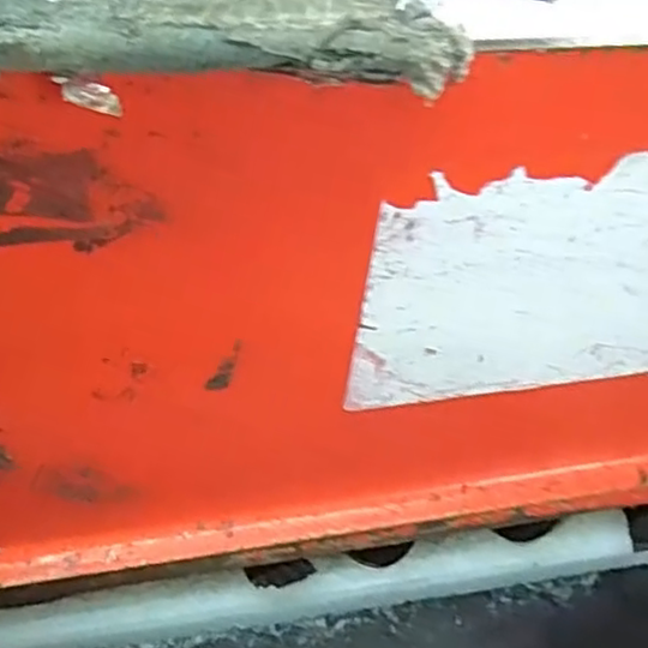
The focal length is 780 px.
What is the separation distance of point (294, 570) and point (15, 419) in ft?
0.729

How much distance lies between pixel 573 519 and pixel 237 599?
0.262 metres

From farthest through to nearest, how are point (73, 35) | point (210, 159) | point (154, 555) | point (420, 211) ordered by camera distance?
1. point (154, 555)
2. point (420, 211)
3. point (210, 159)
4. point (73, 35)

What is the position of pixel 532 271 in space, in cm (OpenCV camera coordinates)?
(10.9, -2.8, 41.6)

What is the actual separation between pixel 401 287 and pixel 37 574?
285mm

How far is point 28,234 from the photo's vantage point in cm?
32.2

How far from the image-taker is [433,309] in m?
0.421

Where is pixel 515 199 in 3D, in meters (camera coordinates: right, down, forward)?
(0.091, -0.060, 0.375)

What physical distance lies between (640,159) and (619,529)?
0.334 m

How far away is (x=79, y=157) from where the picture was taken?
0.988 feet

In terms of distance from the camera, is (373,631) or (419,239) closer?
(419,239)

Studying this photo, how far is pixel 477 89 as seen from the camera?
32.4cm

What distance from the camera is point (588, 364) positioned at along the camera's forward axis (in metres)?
0.489

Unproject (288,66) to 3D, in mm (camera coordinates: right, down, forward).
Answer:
(-13, -91, 271)

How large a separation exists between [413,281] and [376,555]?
0.247m

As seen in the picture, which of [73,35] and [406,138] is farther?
[406,138]

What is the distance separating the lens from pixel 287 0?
0.934 feet

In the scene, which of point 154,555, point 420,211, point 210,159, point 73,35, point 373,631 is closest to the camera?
point 73,35

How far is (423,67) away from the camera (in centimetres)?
26.9

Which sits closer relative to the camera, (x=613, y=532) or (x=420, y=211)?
(x=420, y=211)

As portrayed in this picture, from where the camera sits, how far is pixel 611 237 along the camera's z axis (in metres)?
0.411

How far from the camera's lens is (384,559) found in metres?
0.563

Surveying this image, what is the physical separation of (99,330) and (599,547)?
424 millimetres
